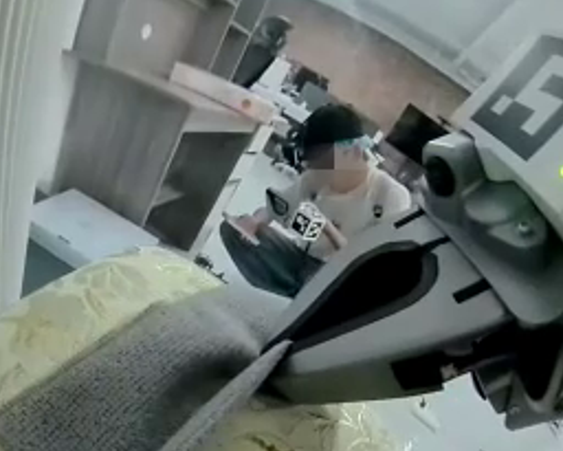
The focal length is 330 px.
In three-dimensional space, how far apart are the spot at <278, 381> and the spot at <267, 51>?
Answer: about 251.0 centimetres
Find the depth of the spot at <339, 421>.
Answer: about 16.6 centimetres
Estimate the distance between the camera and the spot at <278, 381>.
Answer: about 15.3 centimetres
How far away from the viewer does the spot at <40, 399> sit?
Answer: about 8.9 centimetres
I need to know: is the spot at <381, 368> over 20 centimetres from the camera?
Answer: no
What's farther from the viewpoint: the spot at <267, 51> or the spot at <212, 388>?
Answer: the spot at <267, 51>
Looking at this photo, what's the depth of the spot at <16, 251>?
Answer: about 37.4 centimetres
